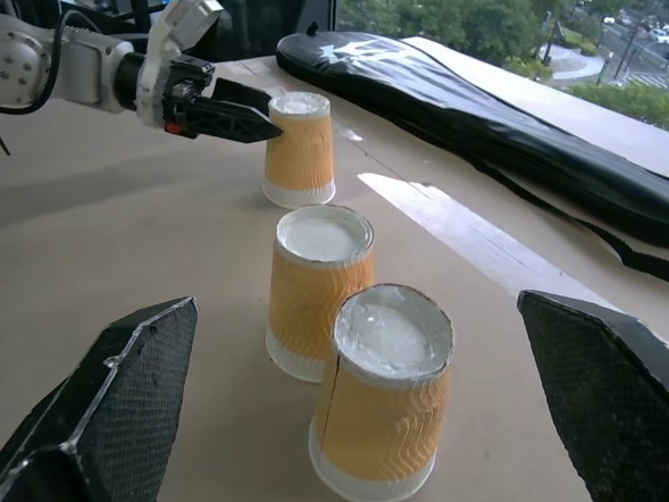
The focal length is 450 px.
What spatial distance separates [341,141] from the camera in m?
0.51

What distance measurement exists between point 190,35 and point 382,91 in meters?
0.27

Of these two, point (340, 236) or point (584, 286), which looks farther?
point (584, 286)

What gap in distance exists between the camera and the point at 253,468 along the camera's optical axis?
0.22m

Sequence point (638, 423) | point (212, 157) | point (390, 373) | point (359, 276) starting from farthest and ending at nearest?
point (212, 157), point (359, 276), point (390, 373), point (638, 423)

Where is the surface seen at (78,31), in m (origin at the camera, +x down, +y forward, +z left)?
(-0.174, 0.346, 0.202)

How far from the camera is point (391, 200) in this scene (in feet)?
1.39

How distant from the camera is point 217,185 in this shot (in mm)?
423

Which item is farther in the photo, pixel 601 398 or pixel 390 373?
pixel 390 373

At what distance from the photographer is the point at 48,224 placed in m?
0.36

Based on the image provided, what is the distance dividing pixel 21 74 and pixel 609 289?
1.548 feet

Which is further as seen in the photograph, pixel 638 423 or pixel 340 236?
pixel 340 236

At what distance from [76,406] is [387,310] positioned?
0.511 ft

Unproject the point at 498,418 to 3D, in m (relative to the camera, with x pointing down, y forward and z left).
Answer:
(0.093, 0.249, -0.091)

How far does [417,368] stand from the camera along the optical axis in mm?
180

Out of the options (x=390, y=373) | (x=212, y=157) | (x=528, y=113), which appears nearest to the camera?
(x=390, y=373)

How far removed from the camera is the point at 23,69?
1.065 feet

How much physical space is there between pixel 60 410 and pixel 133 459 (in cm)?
1.5

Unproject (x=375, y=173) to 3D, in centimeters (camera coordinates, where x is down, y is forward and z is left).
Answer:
(-7.9, 46.1, -4.1)

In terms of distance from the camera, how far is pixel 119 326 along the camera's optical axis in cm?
7.6

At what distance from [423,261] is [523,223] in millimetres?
116

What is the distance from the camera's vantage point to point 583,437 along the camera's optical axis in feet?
0.26

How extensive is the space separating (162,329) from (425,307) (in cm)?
14.2
